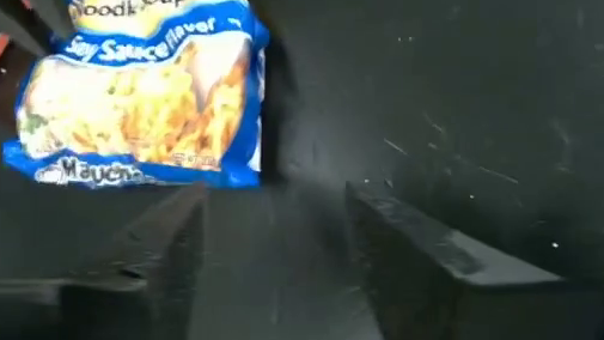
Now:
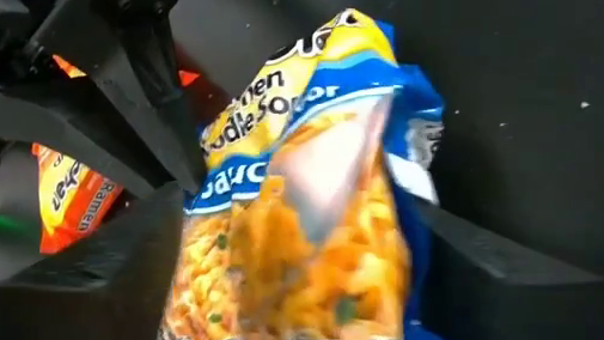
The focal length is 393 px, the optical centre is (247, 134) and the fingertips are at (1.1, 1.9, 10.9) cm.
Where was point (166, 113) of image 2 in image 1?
out of view
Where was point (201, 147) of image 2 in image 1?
[73, 3]
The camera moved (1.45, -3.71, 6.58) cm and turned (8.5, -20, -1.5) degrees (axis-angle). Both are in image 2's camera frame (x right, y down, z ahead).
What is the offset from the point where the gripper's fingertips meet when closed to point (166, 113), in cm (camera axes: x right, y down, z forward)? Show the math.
Match in image 1: out of view, so can't triangulate
Depth by eye ≈ 13.6 cm
Right of the camera = (x - centre x) * depth / focal length = (166 - 247) * 13.6 / 393 = -2.8 cm
Down from the camera = (y - centre y) * depth / focal length = (113 - 134) * 13.6 / 393 = -0.7 cm
From the fingertips = (right, down, depth) - fingertips = (-2.8, -0.7, 13.6) - (1.1, 1.9, 10.9) = (-3.9, -2.6, 2.7) cm
Between the fingers? no
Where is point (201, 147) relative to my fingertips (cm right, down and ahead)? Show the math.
Match in image 1: (73, 3)
Lens distortion: small
With the camera's turn undone = (73, 3) rotated by (-8.5, 20, 1.5) degrees = (226, 71)
Disparity in y = 71 - 147 = -76 px
Pixels from centre = 71 - 134 = -63 px
Depth = (focal length * move down - pixels from centre * move ahead) / disparity = (393 * (-3.71) - (-63) * 6.58) / (-76) = (-1458.03 - (-414.54)) / (-76) = -1043.49 / (-76) = 13.7 cm
Right of the camera = (x - centre x) * depth / focal length = (201 - 247) * 13.7 / 393 = -1.6 cm
Down from the camera = (y - centre y) * depth / focal length = (147 - 134) * 13.7 / 393 = 0.5 cm
From the fingertips = (right, down, depth) - fingertips = (-1.6, 0.5, 13.7) - (1.1, 1.9, 10.9) = (-2.7, -1.4, 2.8) cm
Between the fingers? no
